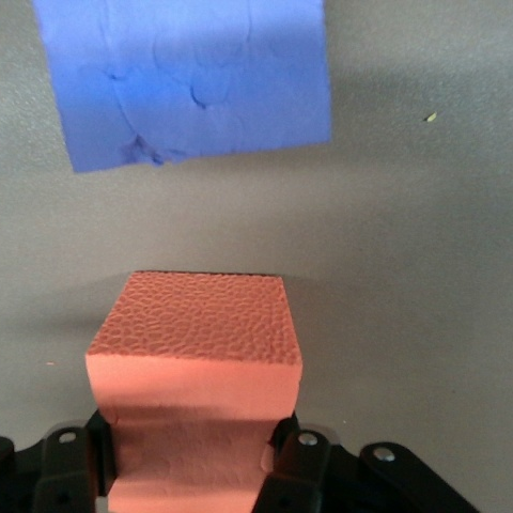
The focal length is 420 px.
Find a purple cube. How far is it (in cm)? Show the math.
Position in the image: (186, 79)
Endpoints: (52, 86), (327, 67)
Apparent span = sqrt((327 - 52)^2 + (86 - 67)^2) = 276 px
Actual span ≈ 5.9 cm
Depth = focal length * actual span / apparent span = 420 * 5.9 / 276 = 9.0 cm
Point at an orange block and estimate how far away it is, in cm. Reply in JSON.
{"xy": [190, 331], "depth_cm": 12.5}
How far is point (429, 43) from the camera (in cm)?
14.0
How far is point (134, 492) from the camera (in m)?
0.13
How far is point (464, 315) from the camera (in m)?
0.18
